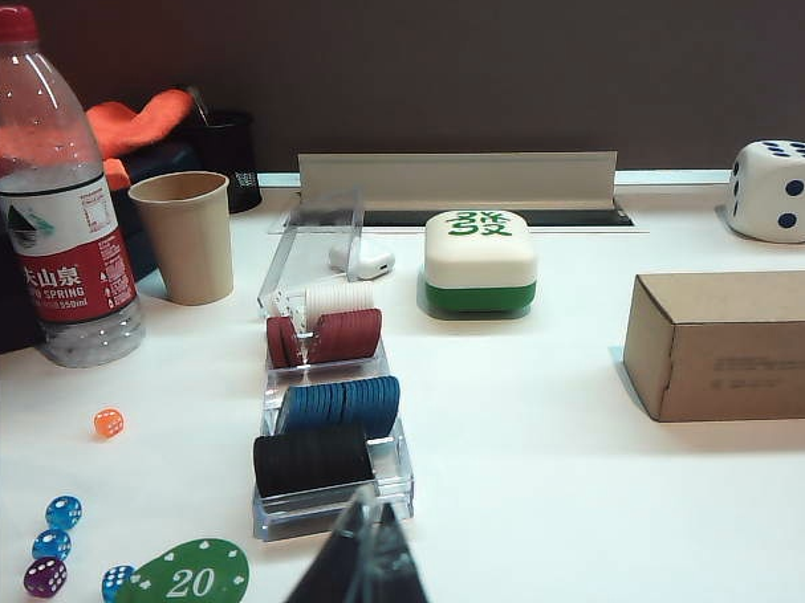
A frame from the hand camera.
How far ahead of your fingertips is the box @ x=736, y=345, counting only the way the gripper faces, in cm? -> Approx. 21.5 centimeters.
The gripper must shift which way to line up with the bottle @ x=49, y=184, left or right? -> Left.
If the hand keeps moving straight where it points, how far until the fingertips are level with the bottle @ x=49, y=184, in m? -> Approx. 0.280 meters.
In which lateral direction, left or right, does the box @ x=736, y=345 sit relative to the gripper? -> Right.
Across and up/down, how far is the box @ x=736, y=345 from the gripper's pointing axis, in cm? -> Right: 17.8 centimeters, down: 11.2 centimeters.
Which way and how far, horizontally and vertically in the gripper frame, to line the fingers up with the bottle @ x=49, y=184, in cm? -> Left: 22.0 centimeters, down: 4.3 centimeters.
